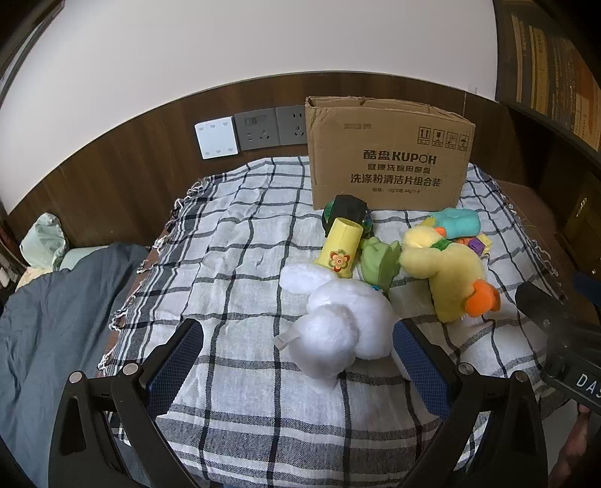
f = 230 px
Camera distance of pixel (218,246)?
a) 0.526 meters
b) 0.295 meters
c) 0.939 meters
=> b
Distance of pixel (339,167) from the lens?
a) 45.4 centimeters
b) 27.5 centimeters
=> b
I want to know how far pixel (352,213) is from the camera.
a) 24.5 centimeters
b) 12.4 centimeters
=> a
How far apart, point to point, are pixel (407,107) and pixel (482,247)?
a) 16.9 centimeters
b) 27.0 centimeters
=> b
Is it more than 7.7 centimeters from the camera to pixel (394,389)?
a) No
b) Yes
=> b
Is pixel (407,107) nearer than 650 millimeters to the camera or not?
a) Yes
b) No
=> a
